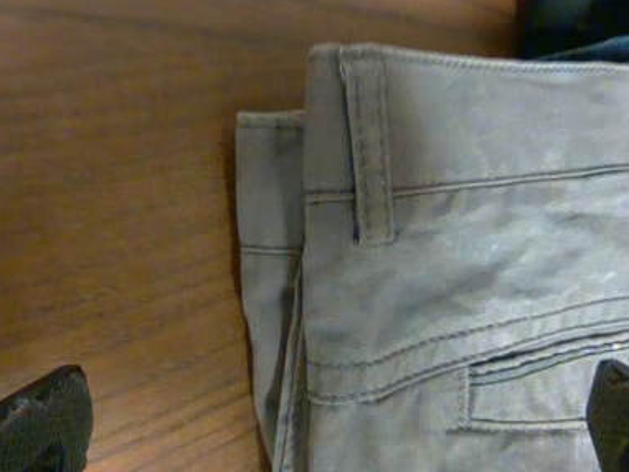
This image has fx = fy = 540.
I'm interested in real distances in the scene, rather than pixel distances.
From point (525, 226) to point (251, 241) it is 3.3 inches.
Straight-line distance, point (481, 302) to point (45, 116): 5.1 inches.
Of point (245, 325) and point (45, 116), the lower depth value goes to point (45, 116).
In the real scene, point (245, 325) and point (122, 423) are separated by 1.6 inches, point to point.
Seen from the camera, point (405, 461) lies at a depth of 6.2 inches.
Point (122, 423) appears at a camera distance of 5.7 inches.
